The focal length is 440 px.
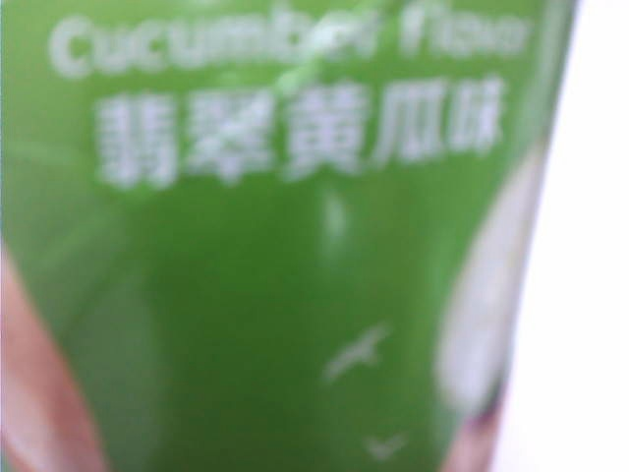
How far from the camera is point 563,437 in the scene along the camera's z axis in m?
0.263

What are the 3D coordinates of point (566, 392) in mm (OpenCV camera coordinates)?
(145, 93, 267)

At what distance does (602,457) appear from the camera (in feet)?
0.840

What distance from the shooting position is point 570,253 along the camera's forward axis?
0.913 feet

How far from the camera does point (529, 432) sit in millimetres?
269

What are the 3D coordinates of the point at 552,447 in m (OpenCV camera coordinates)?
(0.135, 0.124, 0.264)

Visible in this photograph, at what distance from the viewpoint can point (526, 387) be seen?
0.274 meters

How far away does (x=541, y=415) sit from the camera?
268 mm

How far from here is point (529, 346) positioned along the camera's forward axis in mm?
277

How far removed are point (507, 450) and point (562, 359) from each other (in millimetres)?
64

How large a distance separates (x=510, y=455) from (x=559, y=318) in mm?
88

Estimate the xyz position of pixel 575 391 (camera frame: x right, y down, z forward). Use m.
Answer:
(0.150, 0.092, 0.266)

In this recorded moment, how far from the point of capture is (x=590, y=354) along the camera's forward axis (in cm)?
26.6

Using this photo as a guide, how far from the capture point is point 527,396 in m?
0.272
